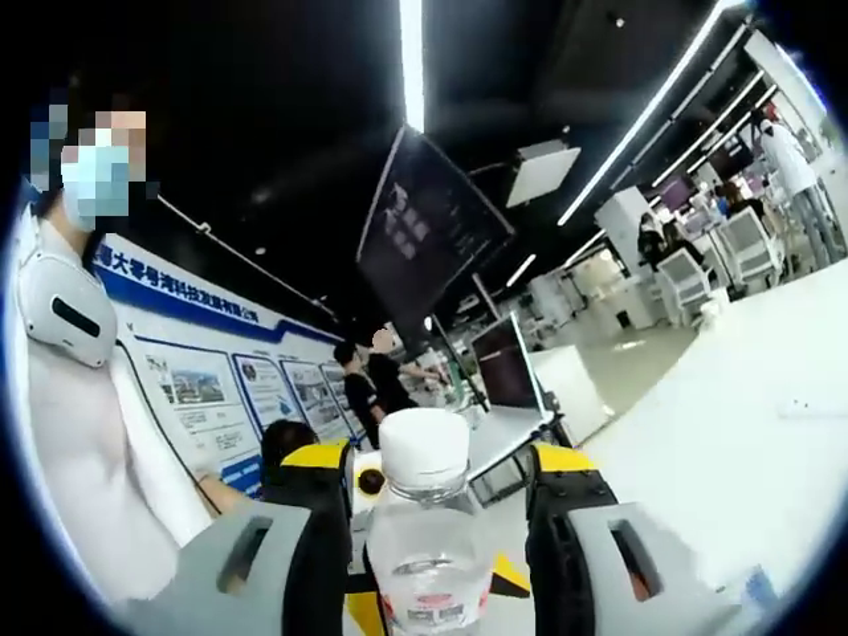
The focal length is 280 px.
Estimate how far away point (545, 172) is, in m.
2.875
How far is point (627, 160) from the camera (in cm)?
371.8
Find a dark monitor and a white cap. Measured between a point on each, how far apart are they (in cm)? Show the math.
Dark monitor: at (512, 365), depth: about 64.3 cm
White cap: at (424, 451), depth: about 8.8 cm
Gap across the image: about 19.0 cm
Depth gap = 64.3 - 8.8 = 55.5 cm
Distance = sqrt(gap across the image^2 + depth gap^2) = sqrt(19.0^2 + 55.5^2) = 58.7 cm
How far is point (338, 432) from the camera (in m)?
2.971
